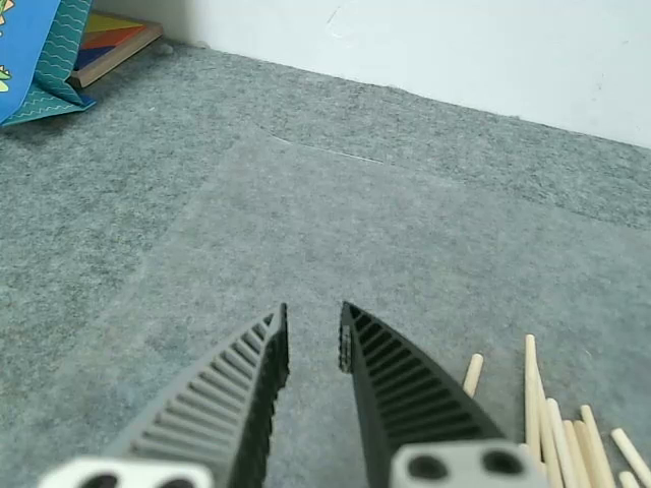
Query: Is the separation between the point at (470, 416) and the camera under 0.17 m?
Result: Yep
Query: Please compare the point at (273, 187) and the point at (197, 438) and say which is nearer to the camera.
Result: The point at (197, 438)
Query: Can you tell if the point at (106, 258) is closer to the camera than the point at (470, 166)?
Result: Yep
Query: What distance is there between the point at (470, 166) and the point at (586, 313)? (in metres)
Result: 0.136 m
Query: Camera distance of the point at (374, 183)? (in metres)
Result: 0.322 m
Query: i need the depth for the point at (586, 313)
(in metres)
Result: 0.260 m
